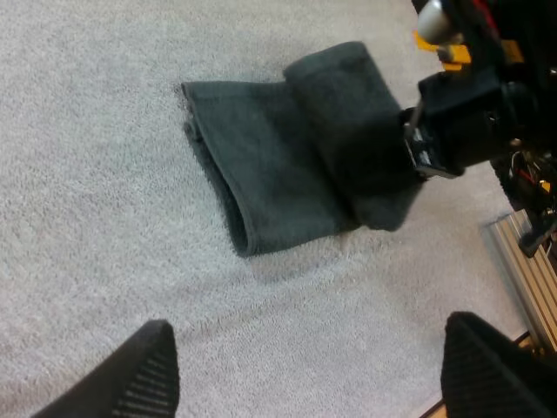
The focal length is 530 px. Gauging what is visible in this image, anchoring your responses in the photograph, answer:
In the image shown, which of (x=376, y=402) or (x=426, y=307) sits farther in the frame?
(x=426, y=307)

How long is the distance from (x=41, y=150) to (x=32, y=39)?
0.084 m

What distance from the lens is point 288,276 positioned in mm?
416

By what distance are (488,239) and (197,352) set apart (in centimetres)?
37.6

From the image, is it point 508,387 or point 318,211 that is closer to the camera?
point 508,387

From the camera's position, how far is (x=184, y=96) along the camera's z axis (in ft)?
1.374

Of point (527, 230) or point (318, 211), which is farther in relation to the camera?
point (527, 230)

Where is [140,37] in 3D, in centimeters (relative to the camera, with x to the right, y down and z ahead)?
(-11.6, -14.1, 41.5)

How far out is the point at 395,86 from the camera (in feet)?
1.964

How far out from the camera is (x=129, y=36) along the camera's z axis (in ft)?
1.344

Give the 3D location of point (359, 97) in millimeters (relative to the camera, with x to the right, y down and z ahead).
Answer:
(54, -93, 410)

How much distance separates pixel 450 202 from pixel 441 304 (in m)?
0.124

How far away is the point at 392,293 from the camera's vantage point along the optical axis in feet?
1.560

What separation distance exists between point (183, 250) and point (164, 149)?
3.08 inches

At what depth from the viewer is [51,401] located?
0.292 metres

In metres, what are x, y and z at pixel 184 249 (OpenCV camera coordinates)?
(-0.073, 0.022, 0.372)

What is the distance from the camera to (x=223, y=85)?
44.0cm

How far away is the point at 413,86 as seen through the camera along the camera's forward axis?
2.036 feet

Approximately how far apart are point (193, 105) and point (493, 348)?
36.3 centimetres

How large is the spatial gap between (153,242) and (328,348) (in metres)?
0.158

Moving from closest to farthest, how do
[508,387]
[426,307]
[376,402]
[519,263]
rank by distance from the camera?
1. [508,387]
2. [376,402]
3. [426,307]
4. [519,263]

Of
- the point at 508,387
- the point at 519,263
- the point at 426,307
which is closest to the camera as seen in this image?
the point at 508,387

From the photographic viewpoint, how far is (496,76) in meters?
0.314
